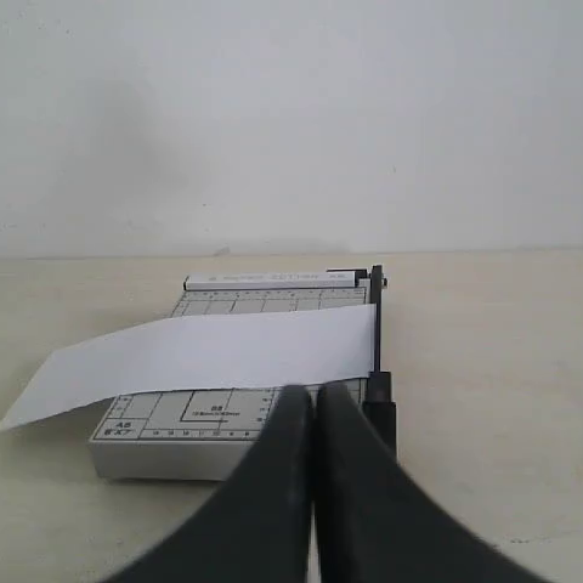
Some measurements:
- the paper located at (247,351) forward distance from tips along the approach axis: 312 mm.
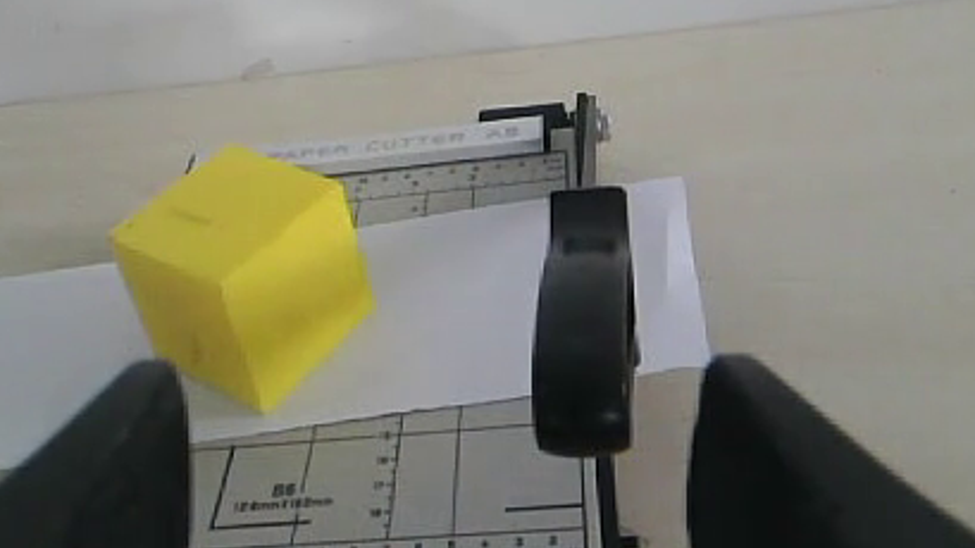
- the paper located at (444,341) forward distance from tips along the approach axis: 267 mm.
